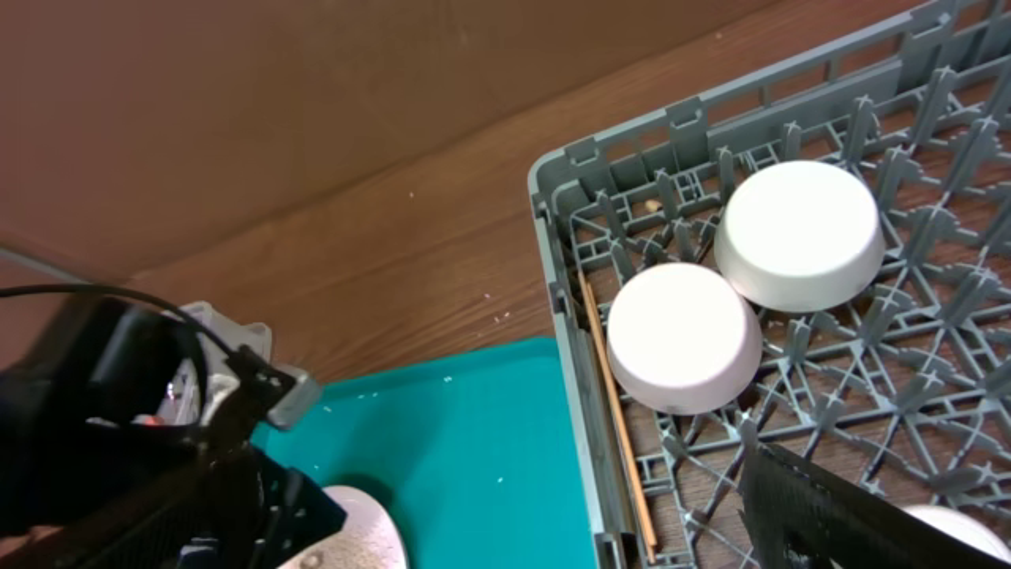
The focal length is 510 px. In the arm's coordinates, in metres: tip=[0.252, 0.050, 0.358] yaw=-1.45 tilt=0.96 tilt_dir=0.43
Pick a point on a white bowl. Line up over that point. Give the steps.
White bowl: pixel (798, 250)
Where the gripper would land: (686, 523)
Gap right in the picture: about 0.107 m
Gap up in the picture: about 0.172 m
Picture right, in the arm's axes = (cos(yaw), sin(yaw)) = (cos(-1.45), sin(-1.45)) = (0.121, -0.993)
Picture up, in the arm's axes = (-sin(yaw), cos(yaw)) = (0.993, 0.121)
Move = gap right * picture right + gap up * picture up = 0.107 * (0.121, -0.993) + 0.172 * (0.993, 0.121) = (0.184, -0.085) m
Target = tip + move = (0.252, 0.050) + (0.184, -0.085) = (0.436, -0.035) m
Distance to move = sqrt(0.184^2 + (-0.085)^2) = 0.203 m
Lined up to begin with (within 0.02 m)? 0.203 >= 0.02, so no
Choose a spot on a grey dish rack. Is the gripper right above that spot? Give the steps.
Grey dish rack: pixel (879, 392)
Where the gripper would land: (686, 523)
Gap right in the picture: about 0.148 m
Gap up in the picture: about 0.087 m
Picture right, in the arm's axes = (cos(yaw), sin(yaw)) = (cos(-1.45), sin(-1.45)) = (0.121, -0.993)
Picture up, in the arm's axes = (-sin(yaw), cos(yaw)) = (0.993, 0.121)
Move = gap right * picture right + gap up * picture up = 0.148 * (0.121, -0.993) + 0.087 * (0.993, 0.121) = (0.104, -0.136) m
Target = tip + move = (0.252, 0.050) + (0.104, -0.136) = (0.356, -0.086) m
Distance to move = sqrt(0.104^2 + (-0.136)^2) = 0.171 m
Lined up (within 0.02 m)? 0.171 >= 0.02, so no
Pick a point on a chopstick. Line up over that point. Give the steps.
Chopstick: pixel (585, 285)
Where the gripper would land: (686, 523)
Gap right in the picture: about -0.065 m
Gap up in the picture: about 0.210 m
Picture right, in the arm's axes = (cos(yaw), sin(yaw)) = (cos(-1.45), sin(-1.45)) = (0.121, -0.993)
Picture up, in the arm's axes = (-sin(yaw), cos(yaw)) = (0.993, 0.121)
Move = gap right * picture right + gap up * picture up = -0.065 * (0.121, -0.993) + 0.210 * (0.993, 0.121) = (0.201, 0.090) m
Target = tip + move = (0.252, 0.050) + (0.201, 0.090) = (0.453, 0.140) m
Distance to move = sqrt(0.201^2 + 0.090^2) = 0.220 m
Lined up to begin with (within 0.02 m)? 0.220 >= 0.02, so no
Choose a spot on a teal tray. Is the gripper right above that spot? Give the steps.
Teal tray: pixel (439, 433)
Where the gripper would land: (686, 523)
Gap right in the picture: about -0.230 m
Gap up in the picture: about 0.084 m
Picture right, in the arm's axes = (cos(yaw), sin(yaw)) = (cos(-1.45), sin(-1.45)) = (0.121, -0.993)
Picture up, in the arm's axes = (-sin(yaw), cos(yaw)) = (0.993, 0.121)
Move = gap right * picture right + gap up * picture up = -0.230 * (0.121, -0.993) + 0.084 * (0.993, 0.121) = (0.056, 0.239) m
Target = tip + move = (0.252, 0.050) + (0.056, 0.239) = (0.308, 0.289) m
Distance to move = sqrt(0.056^2 + 0.239^2) = 0.245 m
Lined up (within 0.02 m)? 0.245 >= 0.02, so no
